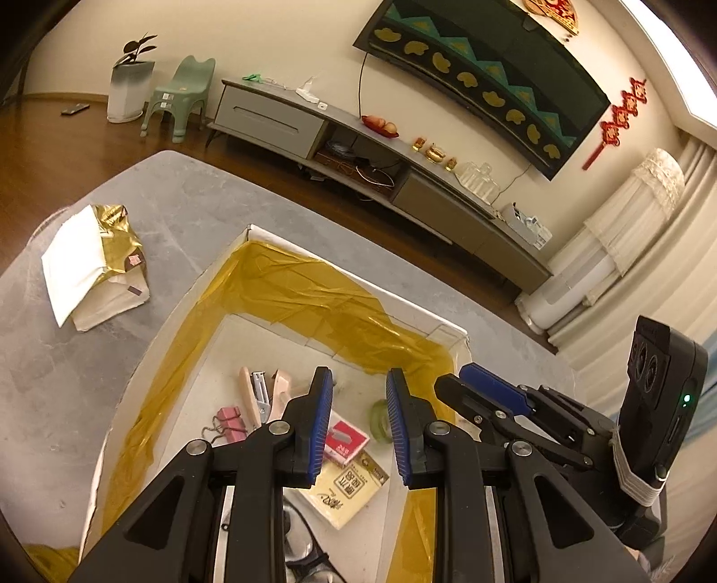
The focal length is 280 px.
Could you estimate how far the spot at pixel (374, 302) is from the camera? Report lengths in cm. 24 centimeters
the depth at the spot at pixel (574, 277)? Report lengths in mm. 1436 millimeters
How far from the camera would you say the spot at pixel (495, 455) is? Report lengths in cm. 7 centimeters
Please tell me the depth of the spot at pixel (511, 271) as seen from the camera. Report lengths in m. 1.55 meters
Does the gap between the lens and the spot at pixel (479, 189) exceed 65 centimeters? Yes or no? yes
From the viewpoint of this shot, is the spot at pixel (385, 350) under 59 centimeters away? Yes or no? yes
